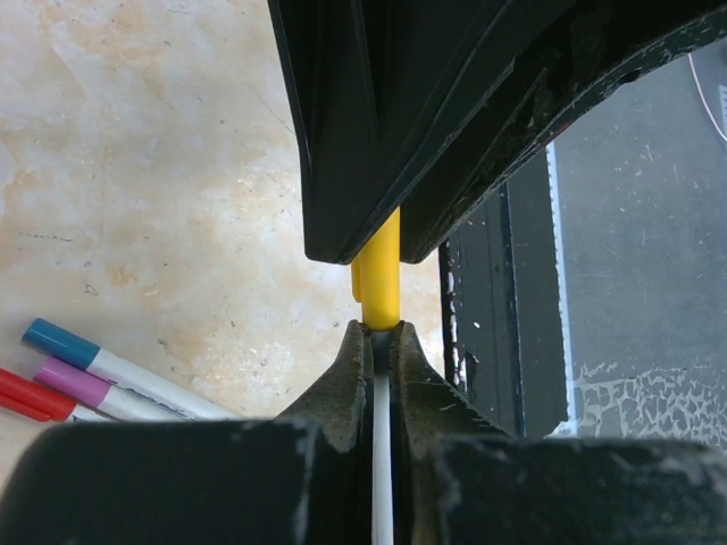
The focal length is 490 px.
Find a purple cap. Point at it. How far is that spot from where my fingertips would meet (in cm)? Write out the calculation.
Where the fingertips would meet: pixel (385, 336), depth ≈ 14.9 cm
Purple cap: pixel (57, 375), depth ≈ 22.1 cm
Ahead = object depth - fingertip depth = 22.1 - 14.9 = 7.2 cm
Right of the fingertips ≈ -14.9 cm
Down from the fingertips ≈ 2.7 cm
Total distance = √(ahead² + right² + down²) = √(7.2² + (-14.9)² + 2.7²) = 16.8 cm
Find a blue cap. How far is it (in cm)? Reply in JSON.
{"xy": [67, 346], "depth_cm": 22.4}
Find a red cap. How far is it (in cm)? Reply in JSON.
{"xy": [3, 388], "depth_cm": 21.0}
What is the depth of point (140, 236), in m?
0.255
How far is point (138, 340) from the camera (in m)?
0.250
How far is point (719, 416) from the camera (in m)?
0.543
